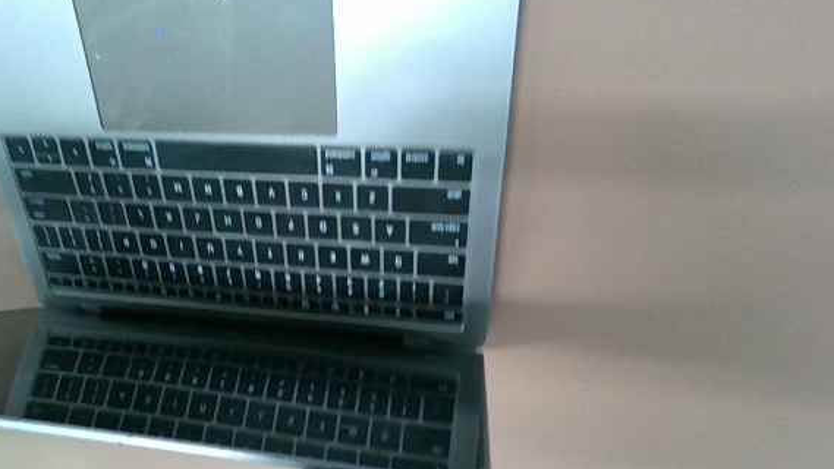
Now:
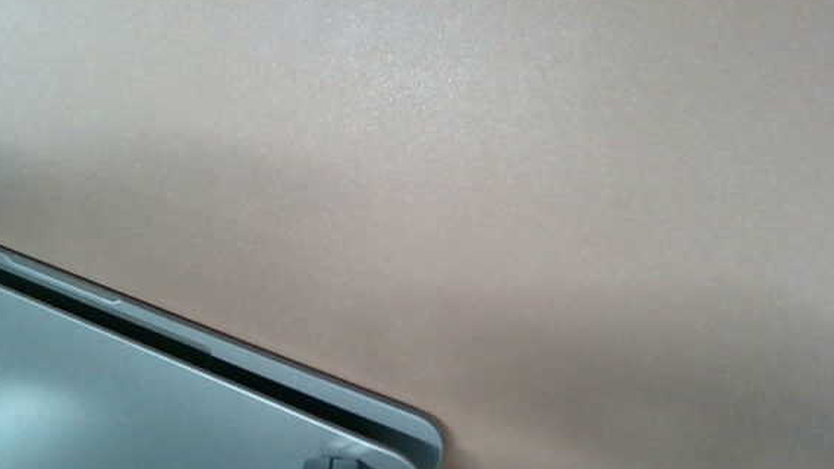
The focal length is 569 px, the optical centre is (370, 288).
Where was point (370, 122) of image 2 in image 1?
out of view
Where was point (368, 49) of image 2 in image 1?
out of view
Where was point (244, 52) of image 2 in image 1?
out of view
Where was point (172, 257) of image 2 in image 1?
out of view
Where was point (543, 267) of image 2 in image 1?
out of view
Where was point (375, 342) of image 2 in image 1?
out of view
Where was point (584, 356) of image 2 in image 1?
out of view
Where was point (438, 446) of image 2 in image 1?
out of view
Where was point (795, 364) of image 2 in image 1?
out of view
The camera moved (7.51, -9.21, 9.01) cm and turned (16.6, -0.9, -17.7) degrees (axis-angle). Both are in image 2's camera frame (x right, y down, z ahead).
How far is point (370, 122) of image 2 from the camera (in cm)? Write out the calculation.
Same point in image 1: out of view, so can't triangulate
Depth ≈ 17.6 cm
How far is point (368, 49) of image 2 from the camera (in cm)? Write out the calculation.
Same point in image 1: out of view, so can't triangulate
Depth ≈ 17.3 cm
